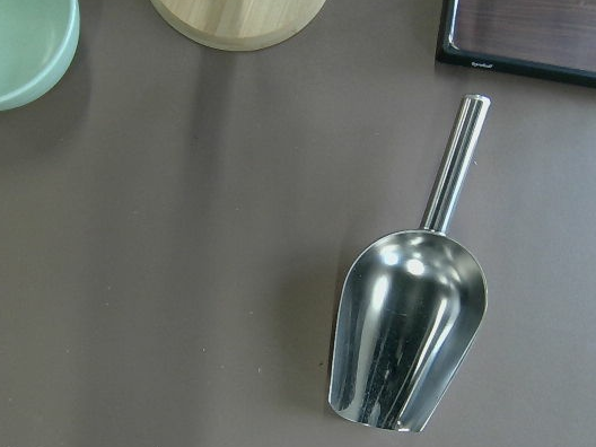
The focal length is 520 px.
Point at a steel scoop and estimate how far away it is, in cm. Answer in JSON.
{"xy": [411, 309], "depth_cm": 36.7}
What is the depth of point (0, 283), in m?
0.382
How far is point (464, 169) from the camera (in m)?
0.346
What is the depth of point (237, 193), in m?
0.390
